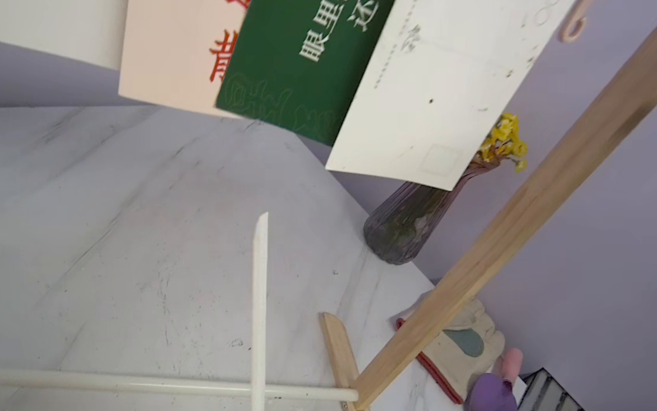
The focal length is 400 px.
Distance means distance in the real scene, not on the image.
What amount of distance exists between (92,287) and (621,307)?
29.20 inches

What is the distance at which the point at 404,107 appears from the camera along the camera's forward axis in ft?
0.77

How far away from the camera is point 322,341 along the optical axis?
20.08 inches

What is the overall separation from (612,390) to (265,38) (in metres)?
0.76

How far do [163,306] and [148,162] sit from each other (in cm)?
24.2

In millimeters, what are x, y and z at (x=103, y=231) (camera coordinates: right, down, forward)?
(-272, 28, 439)

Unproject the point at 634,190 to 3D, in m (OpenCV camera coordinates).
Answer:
(0.414, -0.012, 0.643)

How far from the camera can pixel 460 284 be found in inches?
14.62

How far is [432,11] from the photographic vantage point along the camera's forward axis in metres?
0.21

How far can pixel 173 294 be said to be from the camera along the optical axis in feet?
1.42

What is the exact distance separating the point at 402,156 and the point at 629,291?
0.59 meters

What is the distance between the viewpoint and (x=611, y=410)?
0.69 m

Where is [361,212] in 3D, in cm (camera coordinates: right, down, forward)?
(5.6, 1.6, 79.1)

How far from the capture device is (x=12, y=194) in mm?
404

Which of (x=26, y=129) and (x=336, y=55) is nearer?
(x=336, y=55)

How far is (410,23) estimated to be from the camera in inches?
8.47

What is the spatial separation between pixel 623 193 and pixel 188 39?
0.66 metres

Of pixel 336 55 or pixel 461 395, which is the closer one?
pixel 336 55

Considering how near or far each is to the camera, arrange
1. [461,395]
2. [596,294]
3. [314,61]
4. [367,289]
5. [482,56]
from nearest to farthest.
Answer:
[314,61] < [482,56] < [461,395] < [367,289] < [596,294]

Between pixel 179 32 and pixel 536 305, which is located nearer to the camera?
pixel 179 32

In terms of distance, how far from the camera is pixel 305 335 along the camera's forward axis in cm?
50.2

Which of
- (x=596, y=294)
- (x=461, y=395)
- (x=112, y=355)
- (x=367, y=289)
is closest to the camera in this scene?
(x=112, y=355)

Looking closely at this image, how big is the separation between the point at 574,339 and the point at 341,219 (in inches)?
16.41
